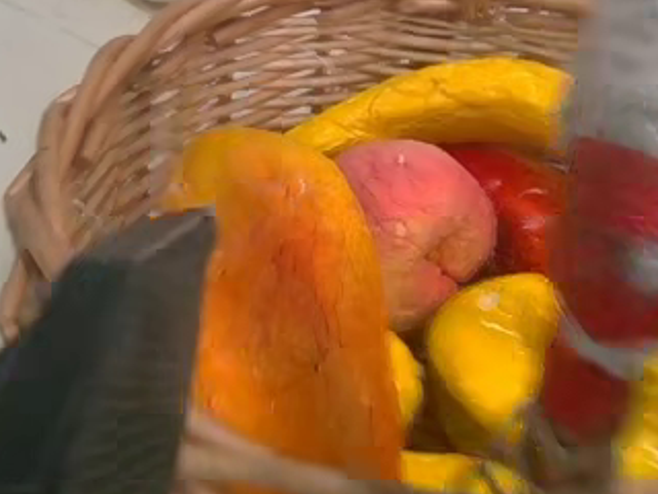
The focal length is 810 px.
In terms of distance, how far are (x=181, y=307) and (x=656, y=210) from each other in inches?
1.95

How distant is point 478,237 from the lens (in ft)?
0.768

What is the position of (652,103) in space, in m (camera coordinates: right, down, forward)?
(0.029, -0.013, 0.071)

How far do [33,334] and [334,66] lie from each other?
0.215 m

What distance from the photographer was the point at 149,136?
0.766 ft

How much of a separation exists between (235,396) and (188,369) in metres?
0.071

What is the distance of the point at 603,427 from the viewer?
9.0 centimetres

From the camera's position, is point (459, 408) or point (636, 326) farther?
point (459, 408)

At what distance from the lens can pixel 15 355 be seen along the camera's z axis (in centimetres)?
6.8

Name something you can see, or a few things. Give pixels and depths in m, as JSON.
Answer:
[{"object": "orange mango", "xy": [284, 305], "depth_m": 0.171}]

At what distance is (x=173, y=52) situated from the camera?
0.780 ft

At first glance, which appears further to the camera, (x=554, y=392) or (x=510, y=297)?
(x=510, y=297)

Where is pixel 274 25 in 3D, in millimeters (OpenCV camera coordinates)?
(-18, -72, 260)

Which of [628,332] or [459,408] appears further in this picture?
[459,408]

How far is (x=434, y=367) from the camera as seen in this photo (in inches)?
8.17

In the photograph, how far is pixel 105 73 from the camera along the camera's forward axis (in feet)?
0.688

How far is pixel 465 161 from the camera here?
25.5 centimetres

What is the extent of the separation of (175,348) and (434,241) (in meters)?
0.145
